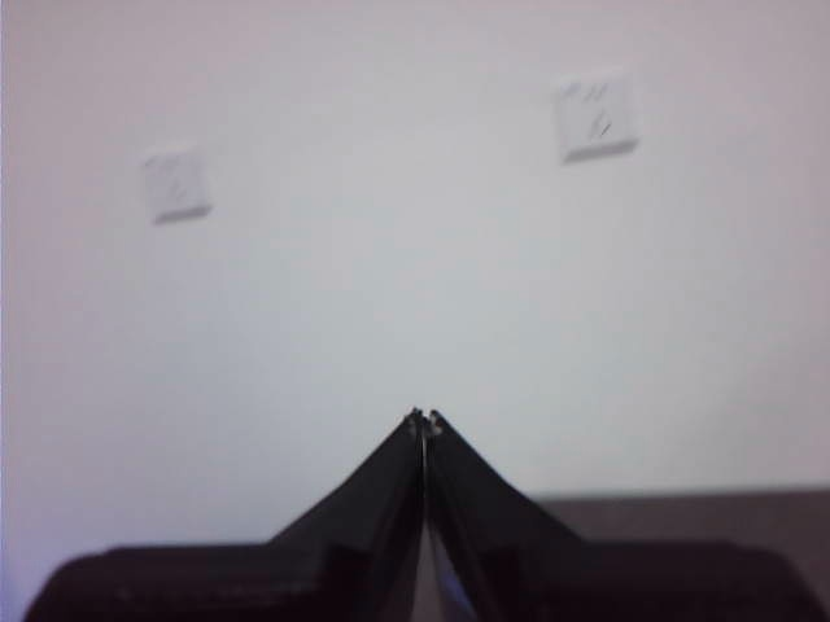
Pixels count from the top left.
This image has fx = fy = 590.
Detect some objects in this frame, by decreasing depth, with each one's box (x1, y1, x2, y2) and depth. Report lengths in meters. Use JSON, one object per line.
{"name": "white wall switch", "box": [141, 149, 210, 223], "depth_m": 0.808}
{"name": "white wall switch", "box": [555, 75, 638, 162], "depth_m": 0.725}

